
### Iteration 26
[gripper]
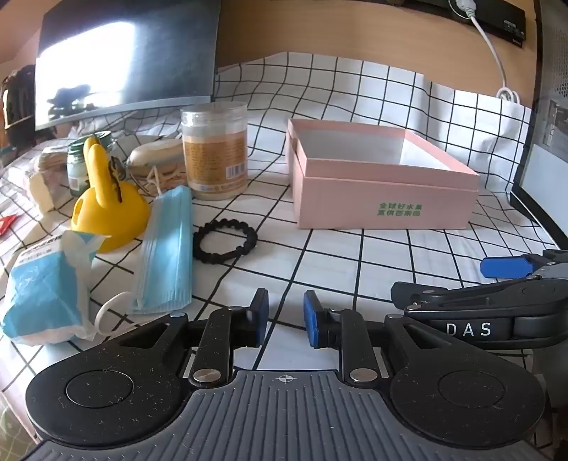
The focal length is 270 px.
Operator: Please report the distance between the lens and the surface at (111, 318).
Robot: I'd say 0.143m.
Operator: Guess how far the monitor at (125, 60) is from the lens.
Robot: Maybe 0.365m.
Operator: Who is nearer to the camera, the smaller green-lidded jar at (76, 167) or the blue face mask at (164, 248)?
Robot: The blue face mask is closer.
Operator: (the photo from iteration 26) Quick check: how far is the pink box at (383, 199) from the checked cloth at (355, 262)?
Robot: I get 0.067m.

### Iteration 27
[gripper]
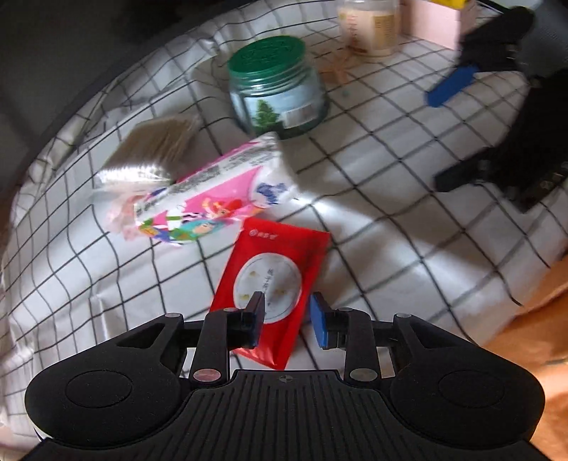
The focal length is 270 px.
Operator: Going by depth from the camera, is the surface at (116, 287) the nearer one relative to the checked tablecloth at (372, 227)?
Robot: Nope
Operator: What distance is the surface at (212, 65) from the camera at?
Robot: Roughly 0.291m from the viewpoint.

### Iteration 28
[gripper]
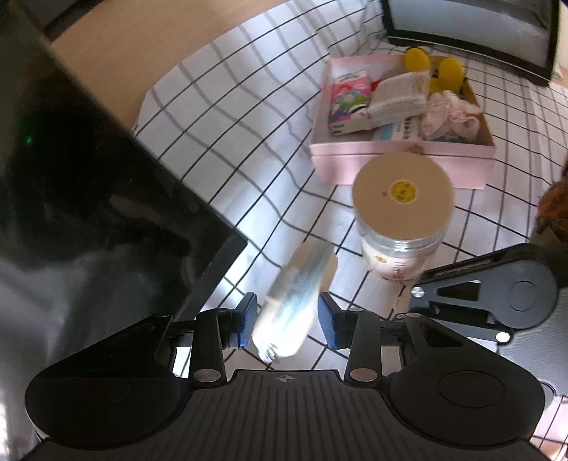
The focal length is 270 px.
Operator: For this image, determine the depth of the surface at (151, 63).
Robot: Close to 0.209m.
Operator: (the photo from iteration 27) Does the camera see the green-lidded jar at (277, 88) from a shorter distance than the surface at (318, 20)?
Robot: Yep
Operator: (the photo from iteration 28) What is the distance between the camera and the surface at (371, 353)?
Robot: Looks like 0.070m.
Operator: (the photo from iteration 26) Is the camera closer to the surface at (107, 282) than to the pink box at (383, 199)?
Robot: Yep
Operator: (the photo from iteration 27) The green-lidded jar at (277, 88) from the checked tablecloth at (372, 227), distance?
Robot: Around 0.123m.
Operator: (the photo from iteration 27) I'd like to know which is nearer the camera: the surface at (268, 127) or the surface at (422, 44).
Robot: Looks like the surface at (268, 127).
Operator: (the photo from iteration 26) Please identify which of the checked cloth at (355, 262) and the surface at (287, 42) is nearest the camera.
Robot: The checked cloth at (355, 262), it seems.
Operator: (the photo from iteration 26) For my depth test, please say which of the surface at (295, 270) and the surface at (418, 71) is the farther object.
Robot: Looks like the surface at (418, 71).
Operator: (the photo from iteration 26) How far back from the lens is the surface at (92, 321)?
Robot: I'd estimate 0.137m.
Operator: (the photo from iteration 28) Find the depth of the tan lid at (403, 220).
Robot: Roughly 0.166m from the viewpoint.
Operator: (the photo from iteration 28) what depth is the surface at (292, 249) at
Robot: 0.287m from the camera.
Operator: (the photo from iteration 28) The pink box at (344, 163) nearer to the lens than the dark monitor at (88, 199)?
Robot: Nope
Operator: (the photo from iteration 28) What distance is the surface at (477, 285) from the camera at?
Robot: The depth is 0.108m.
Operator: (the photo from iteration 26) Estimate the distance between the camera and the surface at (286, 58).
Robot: It's roughly 0.417m from the lens.
